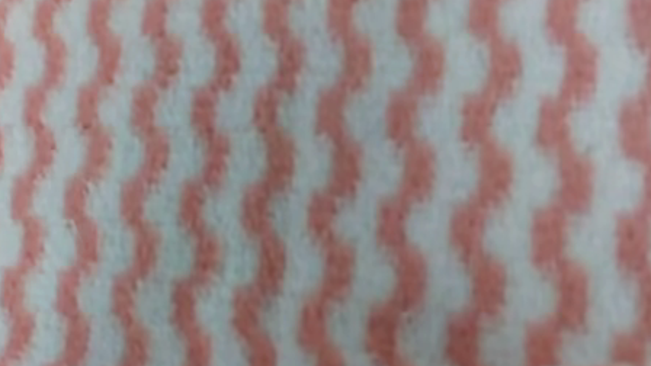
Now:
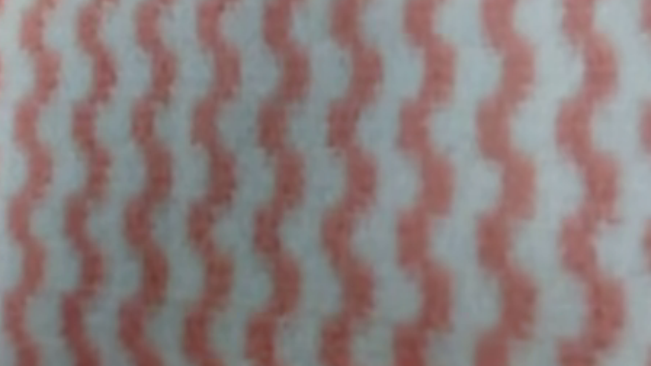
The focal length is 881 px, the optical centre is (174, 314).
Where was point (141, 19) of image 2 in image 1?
[269, 8]
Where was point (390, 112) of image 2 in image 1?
[530, 108]
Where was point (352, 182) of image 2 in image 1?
[487, 177]
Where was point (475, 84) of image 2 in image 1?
[622, 83]
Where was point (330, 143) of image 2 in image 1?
[465, 136]
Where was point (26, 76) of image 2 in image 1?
[146, 61]
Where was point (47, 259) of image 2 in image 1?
[160, 244]
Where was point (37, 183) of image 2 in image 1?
[152, 168]
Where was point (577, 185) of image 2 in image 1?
out of view
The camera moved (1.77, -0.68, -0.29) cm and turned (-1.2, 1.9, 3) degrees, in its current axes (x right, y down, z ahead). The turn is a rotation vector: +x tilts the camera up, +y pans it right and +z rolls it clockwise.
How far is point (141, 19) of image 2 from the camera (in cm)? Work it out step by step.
Same point in image 1: (269, 8)
Lens distortion: small
Corrected for the turn = (269, 8) rotated by (1.2, -1.9, -3) degrees = (223, -16)
Shift in x = 223 - 141 = 82 px
Pixels from centre = 223 - 174 = 49 px
Depth = (focal length * move right - pixels from centre * move ahead) / shift = (881 * 1.77 - 49 * (-0.29)) / 82 = (1559.37 - (-14.21)) / 82 = 1573.58 / 82 = 19.2 cm
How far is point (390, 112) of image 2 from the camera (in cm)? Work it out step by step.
Same point in image 1: (530, 108)
Lens distortion: small
Corrected for the turn = (530, 108) rotated by (1.2, -1.9, -3) degrees = (487, 74)
Shift in x = 487 - 390 = 97 px
Pixels from centre = 487 - 174 = 313 px
Depth = (focal length * move right - pixels from centre * move ahead) / shift = (881 * 1.77 - 313 * (-0.29)) / 97 = (1559.37 - (-90.77)) / 97 = 1650.14 / 97 = 17.0 cm
